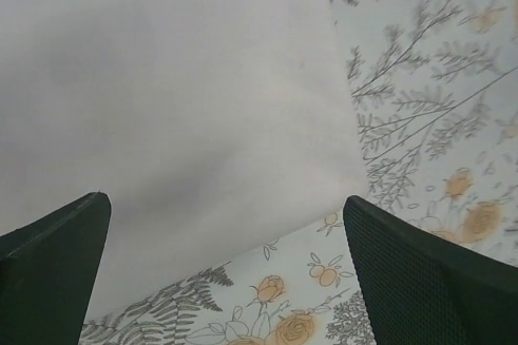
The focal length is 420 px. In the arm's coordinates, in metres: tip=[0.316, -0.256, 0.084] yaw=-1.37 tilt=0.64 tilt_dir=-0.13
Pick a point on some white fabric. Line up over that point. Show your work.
White fabric: at (133, 50)
Going straight down, the gripper lands at: (191, 150)
Gap right in the image ≈ -0.027 m
Gap up in the image ≈ 0.051 m
Image right, in the arm's axes = (cos(yaw), sin(yaw)) = (cos(-1.37), sin(-1.37)) = (0.199, -0.980)
Image up, in the arm's axes = (-sin(yaw), cos(yaw)) = (0.980, 0.199)
Move = gap right × image right + gap up × image up = -0.027 × (0.199, -0.980) + 0.051 × (0.980, 0.199) = (0.045, 0.037) m
Target = tip + move = (0.316, -0.256) + (0.045, 0.037) = (0.361, -0.219) m
Length of the move = √(0.045² + 0.037²) = 0.058 m
Lined up already (within 0.02 m)? 0.058 ≥ 0.02, so no
